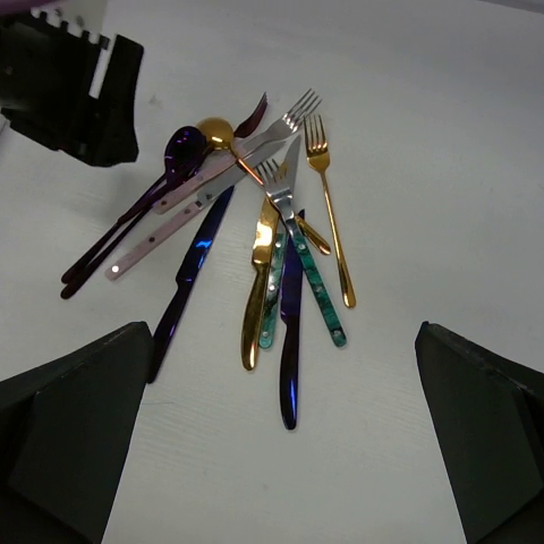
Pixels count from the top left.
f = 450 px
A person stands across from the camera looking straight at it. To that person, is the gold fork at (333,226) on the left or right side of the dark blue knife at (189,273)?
Left.
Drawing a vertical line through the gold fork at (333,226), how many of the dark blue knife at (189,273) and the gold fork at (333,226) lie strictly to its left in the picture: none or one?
One.
